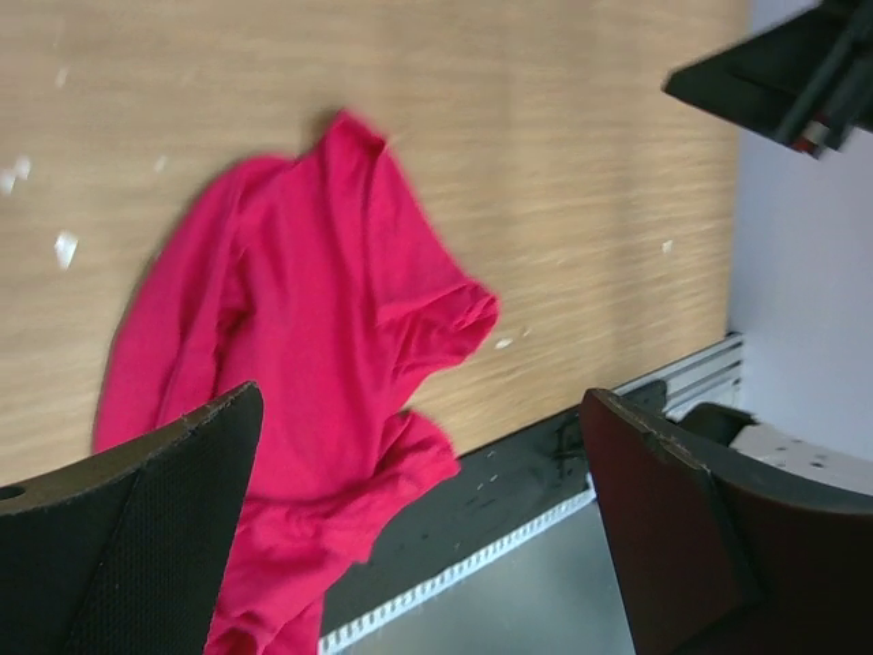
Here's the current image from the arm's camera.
Operator: Give three numbers, x, y, z, in meters: the position of the small white scrap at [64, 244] relative to the camera, with axes x right, y down, z forward.
Robot: [-0.204, -0.047, 0.289]
